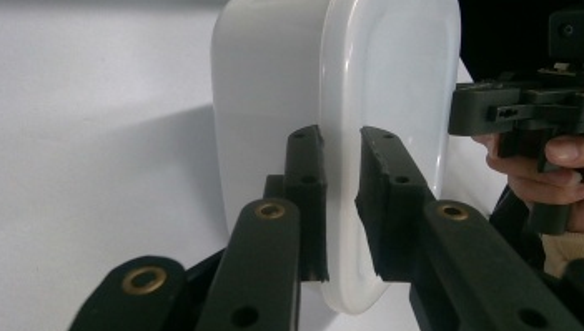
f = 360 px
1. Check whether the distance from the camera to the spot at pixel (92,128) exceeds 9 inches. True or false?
false
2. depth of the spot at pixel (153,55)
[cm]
The camera is 18 centimetres from the spot at pixel (153,55).
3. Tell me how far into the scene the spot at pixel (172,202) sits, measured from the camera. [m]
0.16 metres.
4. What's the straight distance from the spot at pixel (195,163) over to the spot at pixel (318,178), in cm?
About 10 centimetres.
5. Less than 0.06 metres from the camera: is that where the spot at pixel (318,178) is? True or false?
false
